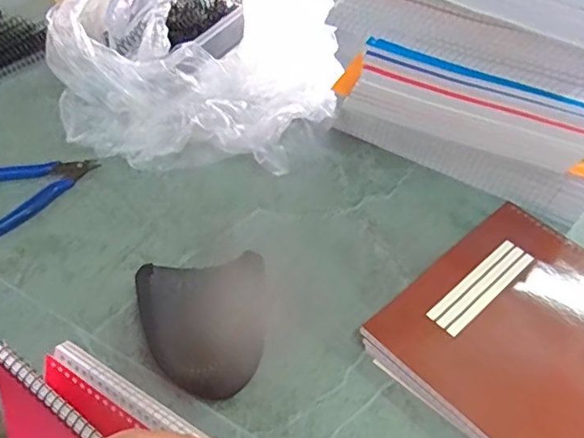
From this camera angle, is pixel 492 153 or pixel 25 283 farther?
pixel 492 153

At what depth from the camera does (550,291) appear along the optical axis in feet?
1.51

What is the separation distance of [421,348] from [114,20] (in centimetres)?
45.3

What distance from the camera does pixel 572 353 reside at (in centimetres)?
42.7

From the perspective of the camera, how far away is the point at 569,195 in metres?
0.52

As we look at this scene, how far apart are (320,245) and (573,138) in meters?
0.23

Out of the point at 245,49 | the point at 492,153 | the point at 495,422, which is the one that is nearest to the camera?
the point at 495,422

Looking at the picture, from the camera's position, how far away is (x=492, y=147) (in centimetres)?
52.1

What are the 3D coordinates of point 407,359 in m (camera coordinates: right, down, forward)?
(0.084, 0.103, 0.420)

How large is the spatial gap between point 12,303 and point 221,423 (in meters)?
0.20

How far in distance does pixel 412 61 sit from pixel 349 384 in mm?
285

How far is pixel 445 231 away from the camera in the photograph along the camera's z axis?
0.51 metres

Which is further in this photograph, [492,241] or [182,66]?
[182,66]

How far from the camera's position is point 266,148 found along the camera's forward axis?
22.16 inches

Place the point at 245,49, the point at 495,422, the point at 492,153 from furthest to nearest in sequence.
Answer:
the point at 245,49
the point at 492,153
the point at 495,422

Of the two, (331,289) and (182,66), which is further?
(182,66)

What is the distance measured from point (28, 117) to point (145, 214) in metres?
0.19

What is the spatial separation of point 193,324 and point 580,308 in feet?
0.98

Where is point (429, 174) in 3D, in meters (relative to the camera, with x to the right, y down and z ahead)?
(0.134, -0.043, 0.568)

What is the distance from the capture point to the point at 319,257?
1.634 ft

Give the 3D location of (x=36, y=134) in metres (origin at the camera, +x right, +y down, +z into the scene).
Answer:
(-0.261, -0.086, 0.569)

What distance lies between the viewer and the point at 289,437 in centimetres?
38.4

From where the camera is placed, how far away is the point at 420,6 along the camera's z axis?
0.49 m
